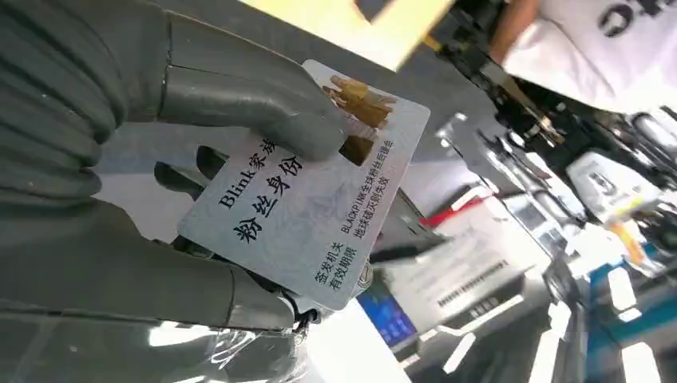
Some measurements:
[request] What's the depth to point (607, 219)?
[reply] approximately 1.83 m
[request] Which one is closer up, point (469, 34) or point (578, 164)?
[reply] point (578, 164)
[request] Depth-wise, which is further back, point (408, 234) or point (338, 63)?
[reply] point (338, 63)
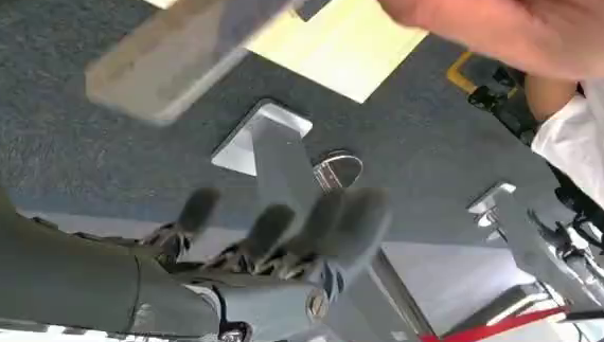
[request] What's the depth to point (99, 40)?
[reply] approximately 1.19 m
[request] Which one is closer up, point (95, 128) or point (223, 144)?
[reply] point (95, 128)
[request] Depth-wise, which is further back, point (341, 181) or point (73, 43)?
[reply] point (341, 181)
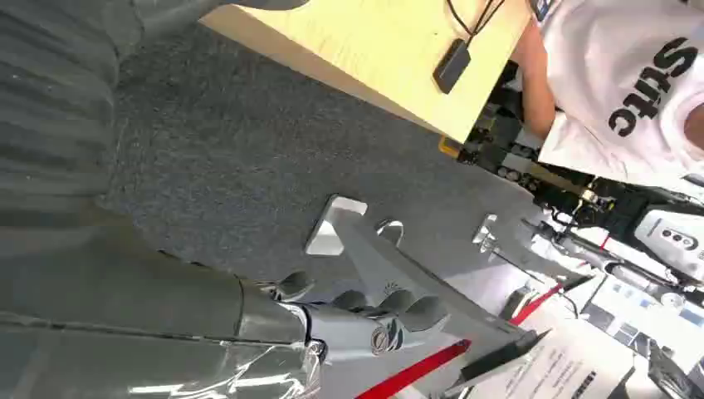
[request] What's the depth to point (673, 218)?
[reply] approximately 1.74 m
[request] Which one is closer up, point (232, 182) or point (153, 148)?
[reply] point (153, 148)
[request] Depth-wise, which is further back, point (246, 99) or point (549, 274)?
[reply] point (549, 274)
